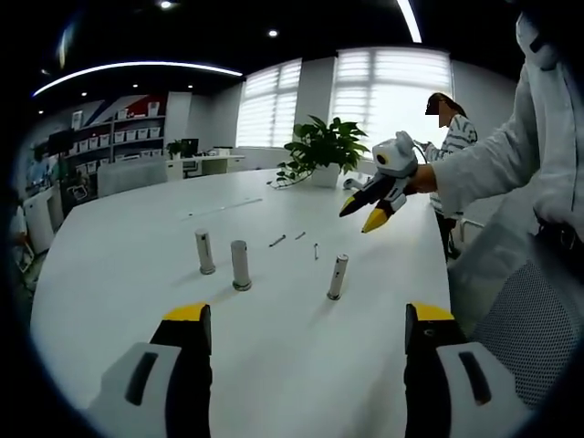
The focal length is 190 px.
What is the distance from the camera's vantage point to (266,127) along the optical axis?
131.30 inches

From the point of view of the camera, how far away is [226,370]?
0.124 metres

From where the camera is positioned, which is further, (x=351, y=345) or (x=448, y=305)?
(x=448, y=305)

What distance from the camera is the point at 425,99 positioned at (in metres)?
1.696

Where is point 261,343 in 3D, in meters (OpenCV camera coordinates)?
(-0.044, 0.120, 0.162)

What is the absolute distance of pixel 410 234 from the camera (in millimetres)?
483

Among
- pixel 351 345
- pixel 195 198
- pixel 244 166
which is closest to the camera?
pixel 351 345

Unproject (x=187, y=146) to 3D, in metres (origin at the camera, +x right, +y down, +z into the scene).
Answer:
(-2.077, -1.351, 2.748)

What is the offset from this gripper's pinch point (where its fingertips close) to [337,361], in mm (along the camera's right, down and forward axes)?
(27, 75, 34)

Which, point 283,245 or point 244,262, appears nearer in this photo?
point 244,262

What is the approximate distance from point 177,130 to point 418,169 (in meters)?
5.535

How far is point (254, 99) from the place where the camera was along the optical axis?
338.4cm

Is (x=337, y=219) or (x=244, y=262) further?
(x=337, y=219)

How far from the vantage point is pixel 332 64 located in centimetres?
220.4

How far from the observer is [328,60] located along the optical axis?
2.222 meters

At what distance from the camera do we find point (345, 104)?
92.18 inches

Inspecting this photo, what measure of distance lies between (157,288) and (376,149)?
42.3cm

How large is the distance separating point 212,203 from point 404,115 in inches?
96.19

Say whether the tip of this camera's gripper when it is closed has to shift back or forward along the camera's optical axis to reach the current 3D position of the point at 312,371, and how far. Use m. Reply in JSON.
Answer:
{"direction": "forward", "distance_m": 0.022}

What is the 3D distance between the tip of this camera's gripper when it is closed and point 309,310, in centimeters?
10.9

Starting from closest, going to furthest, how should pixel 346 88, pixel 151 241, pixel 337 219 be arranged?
pixel 151 241, pixel 337 219, pixel 346 88

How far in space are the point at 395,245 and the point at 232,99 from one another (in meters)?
4.928

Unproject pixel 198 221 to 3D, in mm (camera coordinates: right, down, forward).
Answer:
(-260, -4, 419)

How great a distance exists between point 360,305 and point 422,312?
0.152 metres

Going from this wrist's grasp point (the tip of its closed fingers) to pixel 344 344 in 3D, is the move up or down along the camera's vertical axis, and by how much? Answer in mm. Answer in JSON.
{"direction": "down", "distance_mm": 68}

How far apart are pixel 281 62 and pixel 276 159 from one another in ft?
6.616

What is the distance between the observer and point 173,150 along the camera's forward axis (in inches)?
98.79
